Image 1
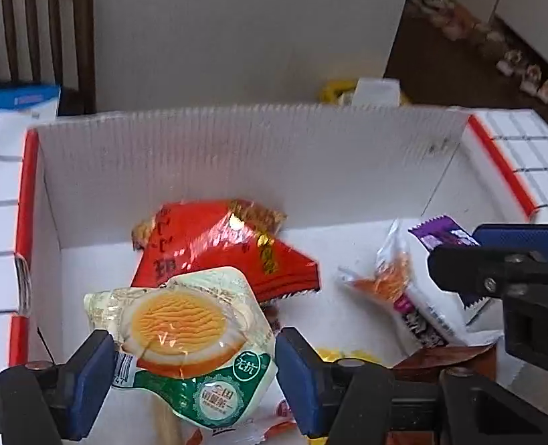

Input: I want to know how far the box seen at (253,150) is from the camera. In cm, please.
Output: It's about 28.8 centimetres away.
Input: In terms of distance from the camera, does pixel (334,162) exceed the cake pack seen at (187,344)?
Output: yes
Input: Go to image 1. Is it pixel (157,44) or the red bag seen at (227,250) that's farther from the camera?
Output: Pixel (157,44) lies farther out.
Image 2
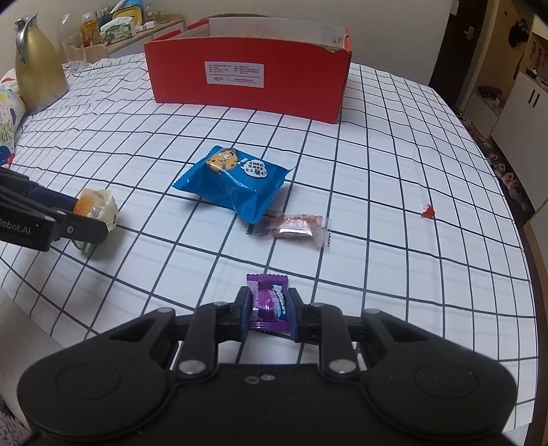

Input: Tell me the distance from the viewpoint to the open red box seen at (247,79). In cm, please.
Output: It's 27.2 centimetres away.
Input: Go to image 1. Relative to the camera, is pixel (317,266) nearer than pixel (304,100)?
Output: yes
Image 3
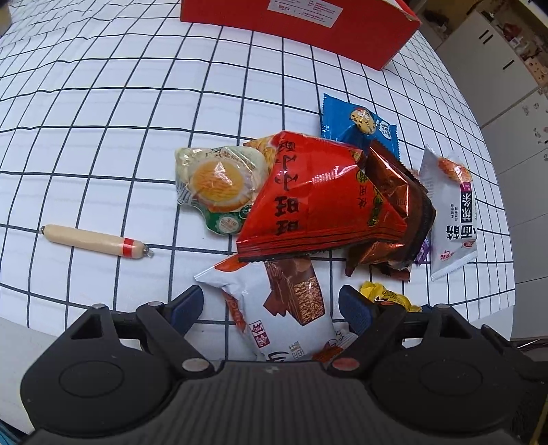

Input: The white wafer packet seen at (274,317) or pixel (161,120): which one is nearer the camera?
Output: Going with the white wafer packet seen at (274,317).
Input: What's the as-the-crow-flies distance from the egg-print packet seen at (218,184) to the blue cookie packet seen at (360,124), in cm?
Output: Looks like 12.2 centimetres.
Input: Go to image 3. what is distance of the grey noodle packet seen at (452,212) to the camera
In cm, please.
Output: It's roughly 19.5 centimetres from the lens.
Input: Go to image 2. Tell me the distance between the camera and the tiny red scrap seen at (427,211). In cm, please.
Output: About 21.6 centimetres from the camera.
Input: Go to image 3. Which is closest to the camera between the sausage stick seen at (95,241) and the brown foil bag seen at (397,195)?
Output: The sausage stick is the nearer one.
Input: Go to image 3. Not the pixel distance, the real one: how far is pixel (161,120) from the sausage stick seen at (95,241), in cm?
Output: Approximately 10.7 centimetres.
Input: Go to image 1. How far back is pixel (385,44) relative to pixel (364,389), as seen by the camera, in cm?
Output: By about 114.4 centimetres.
